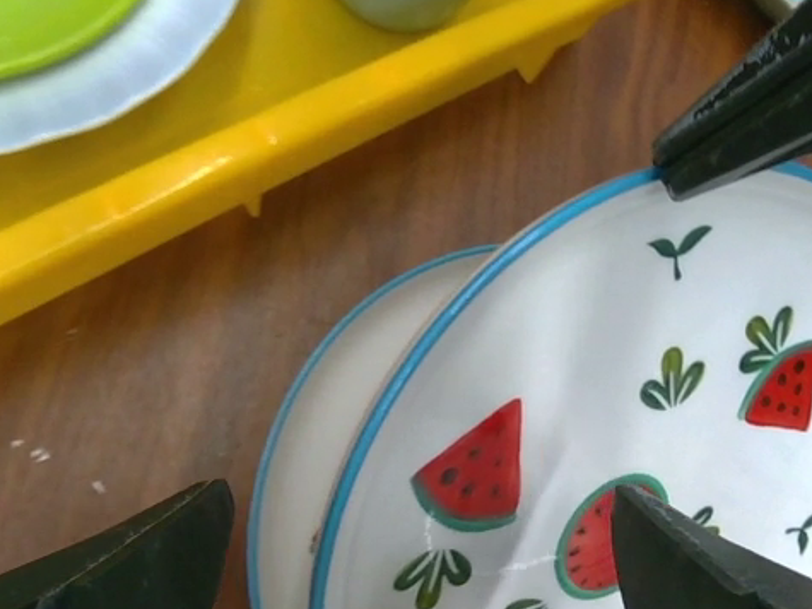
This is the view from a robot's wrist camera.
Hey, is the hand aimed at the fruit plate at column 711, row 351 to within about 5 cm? No.
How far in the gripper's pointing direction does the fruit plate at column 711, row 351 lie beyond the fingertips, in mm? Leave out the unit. 48
